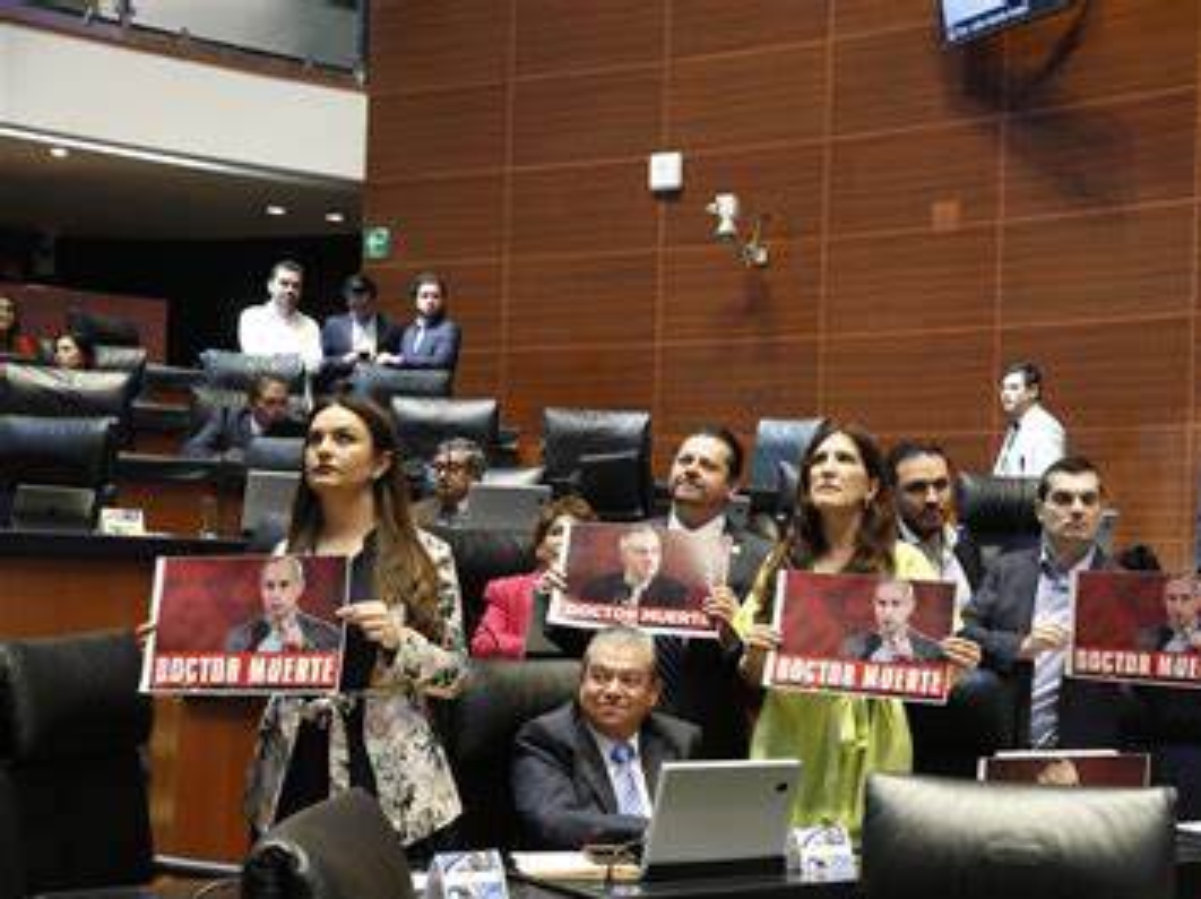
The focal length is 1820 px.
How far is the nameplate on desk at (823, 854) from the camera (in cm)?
294.1
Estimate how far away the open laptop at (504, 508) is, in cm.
604.7
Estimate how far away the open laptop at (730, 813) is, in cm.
283.2
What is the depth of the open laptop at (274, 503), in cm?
635.5
